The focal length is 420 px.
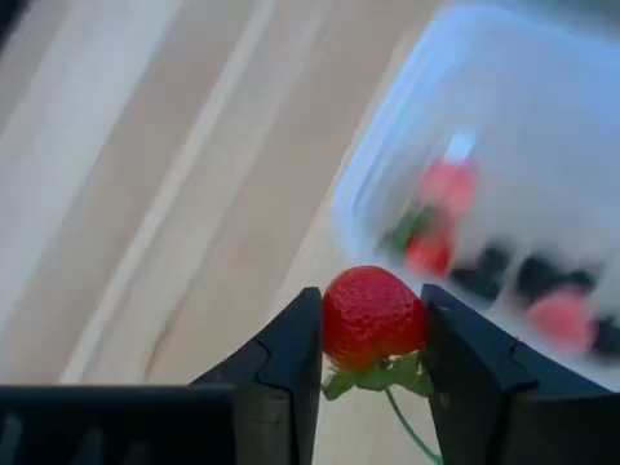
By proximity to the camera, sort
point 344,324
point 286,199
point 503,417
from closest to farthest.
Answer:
1. point 503,417
2. point 344,324
3. point 286,199

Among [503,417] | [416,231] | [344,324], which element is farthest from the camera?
[416,231]

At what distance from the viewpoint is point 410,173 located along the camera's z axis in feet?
0.782

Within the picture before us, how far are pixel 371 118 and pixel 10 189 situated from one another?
23.0cm

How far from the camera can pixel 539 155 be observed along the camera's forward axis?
22.9 centimetres

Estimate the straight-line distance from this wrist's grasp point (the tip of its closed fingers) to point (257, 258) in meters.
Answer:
0.142

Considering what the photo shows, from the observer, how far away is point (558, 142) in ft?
0.752

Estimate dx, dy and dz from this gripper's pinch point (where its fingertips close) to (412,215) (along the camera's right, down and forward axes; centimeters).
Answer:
(4.1, -3.0, 12.1)

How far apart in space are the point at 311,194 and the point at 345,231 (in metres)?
0.030

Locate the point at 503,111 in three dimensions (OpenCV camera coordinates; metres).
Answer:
(0.113, -0.070, 0.237)

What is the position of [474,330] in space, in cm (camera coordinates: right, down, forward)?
(3.1, 1.9, 7.8)

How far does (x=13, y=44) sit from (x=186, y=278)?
8.04 inches

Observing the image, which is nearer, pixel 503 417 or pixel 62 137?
pixel 503 417

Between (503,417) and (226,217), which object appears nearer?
(503,417)

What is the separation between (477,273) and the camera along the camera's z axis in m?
0.217

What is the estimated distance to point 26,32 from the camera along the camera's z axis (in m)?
0.292

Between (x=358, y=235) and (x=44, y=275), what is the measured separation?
191 millimetres

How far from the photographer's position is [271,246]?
24.3cm

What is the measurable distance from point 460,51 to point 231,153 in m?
0.151

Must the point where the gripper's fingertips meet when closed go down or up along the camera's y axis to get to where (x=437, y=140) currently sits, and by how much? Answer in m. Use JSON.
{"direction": "up", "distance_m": 0.074}

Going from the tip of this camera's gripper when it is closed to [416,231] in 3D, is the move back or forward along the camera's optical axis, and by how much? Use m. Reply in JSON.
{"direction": "forward", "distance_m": 0.112}

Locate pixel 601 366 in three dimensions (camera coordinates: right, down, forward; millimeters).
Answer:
(152, 70, 207)

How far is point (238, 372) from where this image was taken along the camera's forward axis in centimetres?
6.3

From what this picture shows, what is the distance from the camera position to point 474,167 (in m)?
0.234

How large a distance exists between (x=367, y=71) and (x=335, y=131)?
42 mm

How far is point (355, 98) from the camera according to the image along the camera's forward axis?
251 millimetres
